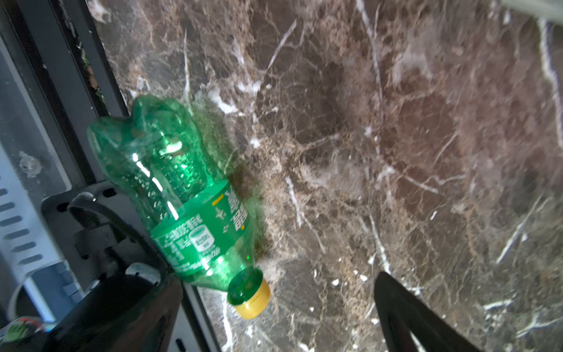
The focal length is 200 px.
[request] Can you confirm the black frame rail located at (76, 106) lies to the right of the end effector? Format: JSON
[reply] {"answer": false}
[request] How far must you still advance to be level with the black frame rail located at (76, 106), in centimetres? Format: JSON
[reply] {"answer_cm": 9.6}
